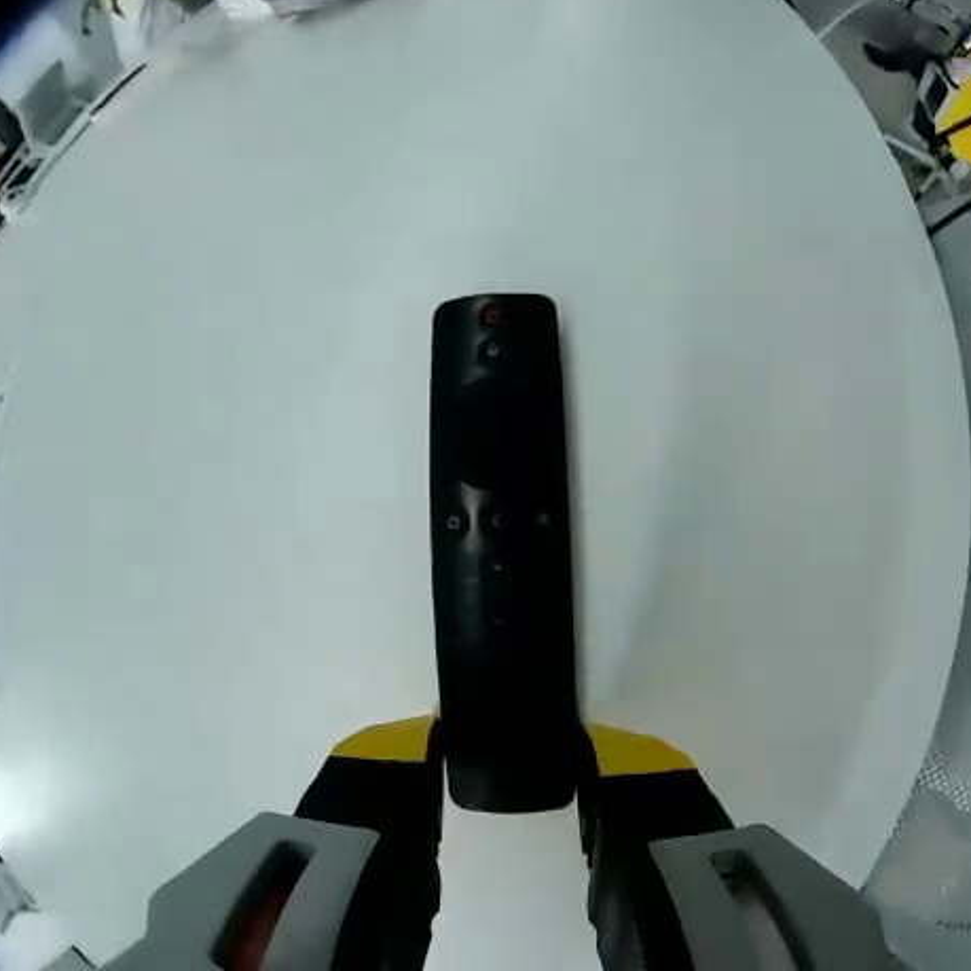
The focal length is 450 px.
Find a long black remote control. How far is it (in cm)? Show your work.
Pixel: (498, 400)
Endpoints: (433, 557), (570, 549)
Span in pixels = √((570 - 433)² + (557 - 549)²) = 137 px
Physical span ≈ 3.5 cm
Depth = focal length × physical span / span in pixels = 450 × 3.5 / 137 = 11.5 cm
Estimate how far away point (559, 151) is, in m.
0.141
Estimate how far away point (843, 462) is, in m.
0.125
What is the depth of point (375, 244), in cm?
13.9
